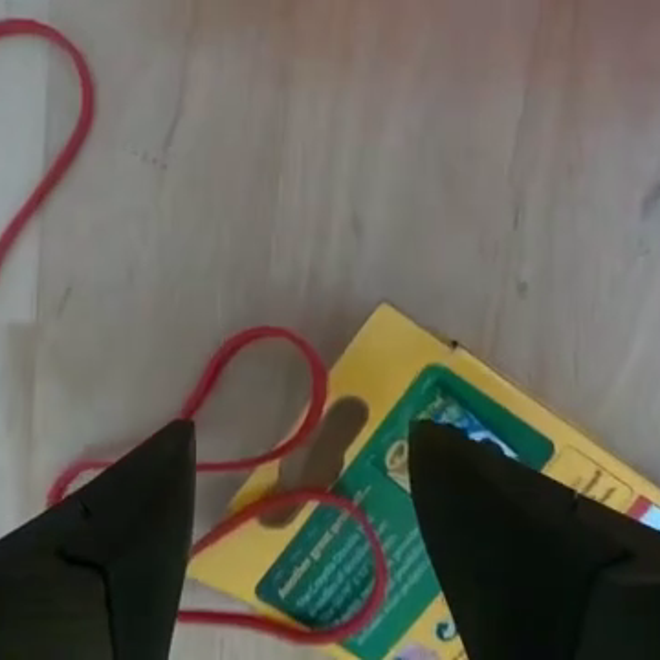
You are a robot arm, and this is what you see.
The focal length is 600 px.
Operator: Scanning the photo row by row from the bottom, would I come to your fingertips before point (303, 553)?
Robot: no
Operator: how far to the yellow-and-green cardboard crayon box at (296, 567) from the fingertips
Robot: 0.039m
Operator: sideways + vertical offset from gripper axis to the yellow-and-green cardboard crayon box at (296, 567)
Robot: right by 0.001m, down by 0.038m
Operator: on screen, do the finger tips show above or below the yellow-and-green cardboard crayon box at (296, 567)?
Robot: above
